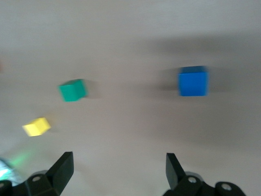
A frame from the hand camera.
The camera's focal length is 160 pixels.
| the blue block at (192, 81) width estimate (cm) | 5.6 |
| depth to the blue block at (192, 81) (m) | 0.307 |
